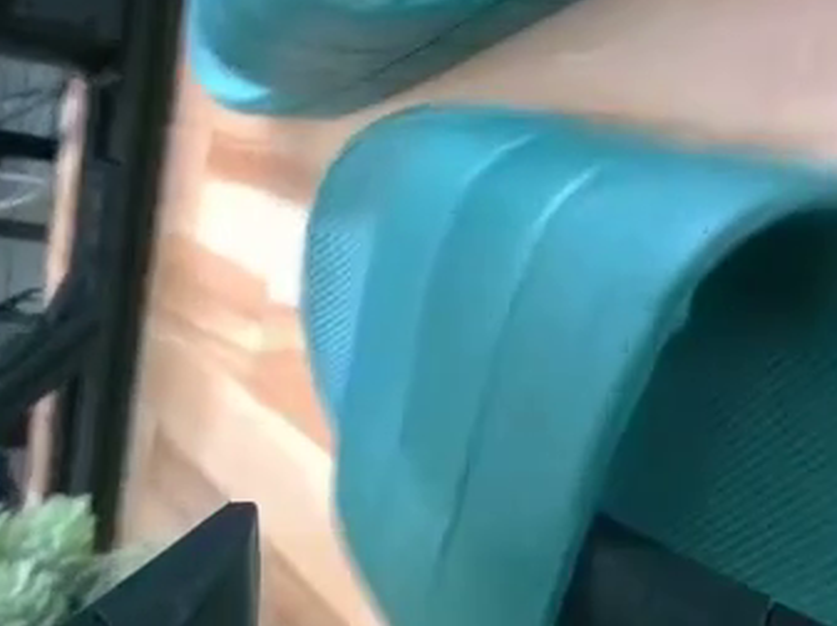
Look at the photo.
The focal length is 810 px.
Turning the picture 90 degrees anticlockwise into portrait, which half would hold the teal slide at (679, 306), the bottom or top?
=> Top
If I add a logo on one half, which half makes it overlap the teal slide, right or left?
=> Right
